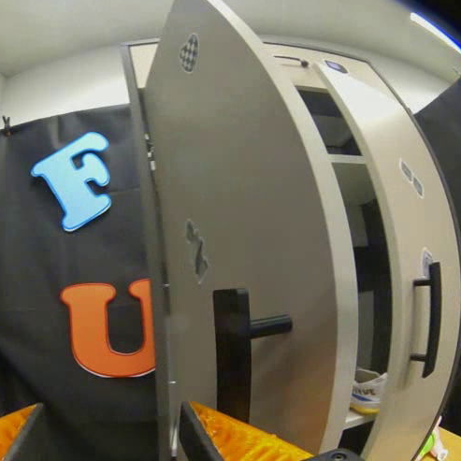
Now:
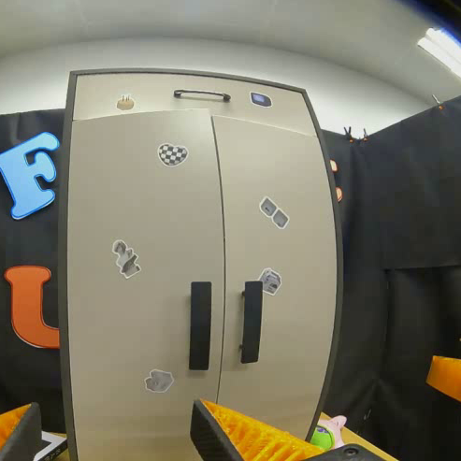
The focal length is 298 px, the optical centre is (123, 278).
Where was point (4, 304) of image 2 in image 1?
[62, 329]
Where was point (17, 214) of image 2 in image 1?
[69, 225]
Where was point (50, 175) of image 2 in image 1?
[103, 178]
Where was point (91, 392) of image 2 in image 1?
hidden
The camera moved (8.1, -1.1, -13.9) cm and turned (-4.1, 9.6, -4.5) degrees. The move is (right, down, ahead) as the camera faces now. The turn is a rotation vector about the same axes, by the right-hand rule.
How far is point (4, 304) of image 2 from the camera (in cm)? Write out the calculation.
Same point in image 1: (62, 329)
Lens distortion: too large to triangulate
Estimated depth: about 97.1 cm
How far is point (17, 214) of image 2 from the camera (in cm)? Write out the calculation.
Same point in image 1: (69, 225)
Lens distortion: too large to triangulate
Estimated depth: about 99.4 cm
